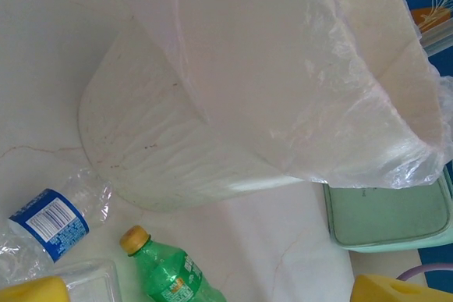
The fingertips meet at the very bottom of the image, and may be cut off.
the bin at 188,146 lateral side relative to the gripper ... left
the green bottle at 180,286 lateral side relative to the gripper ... left
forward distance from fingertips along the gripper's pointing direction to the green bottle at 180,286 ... 17.2 centimetres
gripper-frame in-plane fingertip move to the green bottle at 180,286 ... 2.8 centimetres to the left, 17.1 centimetres down
